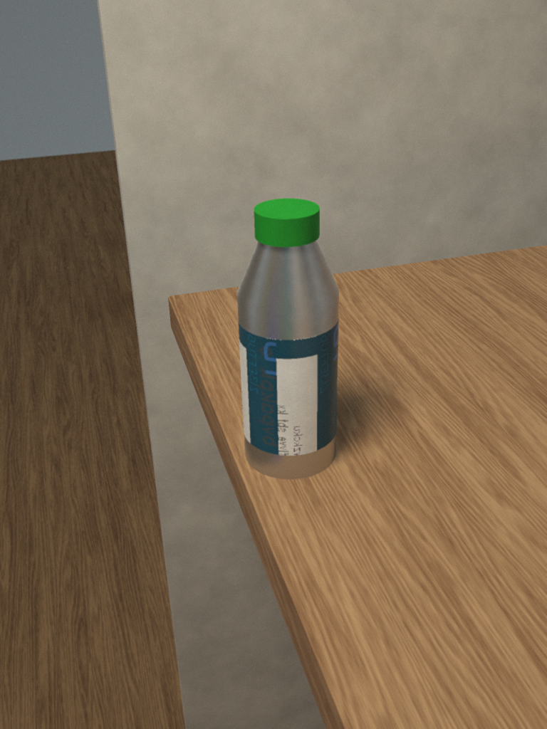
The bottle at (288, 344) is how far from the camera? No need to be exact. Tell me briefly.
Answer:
The camera is 0.36m from the bottle at (288, 344).
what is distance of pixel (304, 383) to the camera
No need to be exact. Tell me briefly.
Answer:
Looks like 0.37m.
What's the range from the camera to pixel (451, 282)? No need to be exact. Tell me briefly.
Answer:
0.61m or so.
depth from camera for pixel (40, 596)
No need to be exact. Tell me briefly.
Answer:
Estimated at 1.54m.
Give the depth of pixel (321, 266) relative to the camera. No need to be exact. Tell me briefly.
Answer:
Around 0.36m.
